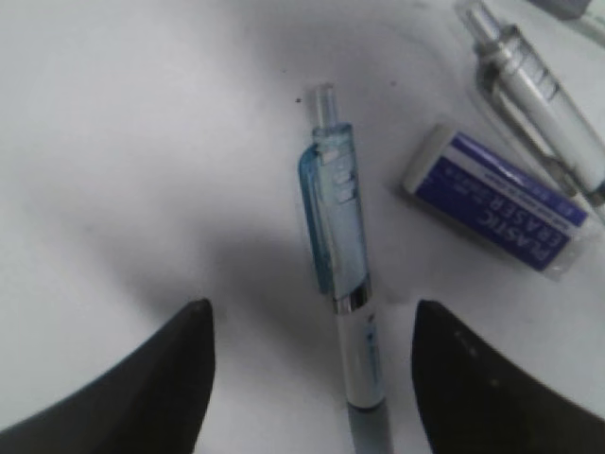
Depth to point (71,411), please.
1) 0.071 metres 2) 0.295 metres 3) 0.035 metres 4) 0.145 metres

1)

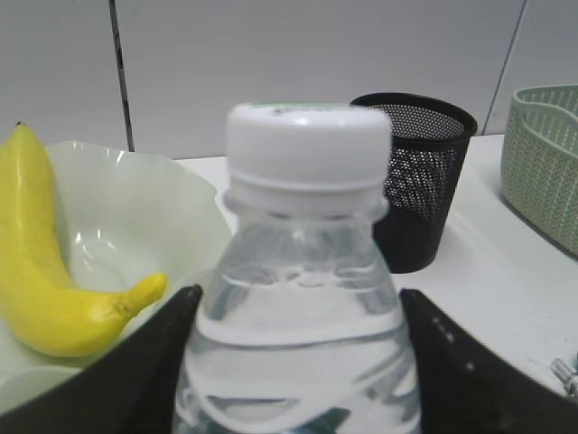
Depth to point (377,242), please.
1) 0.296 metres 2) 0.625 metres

1)

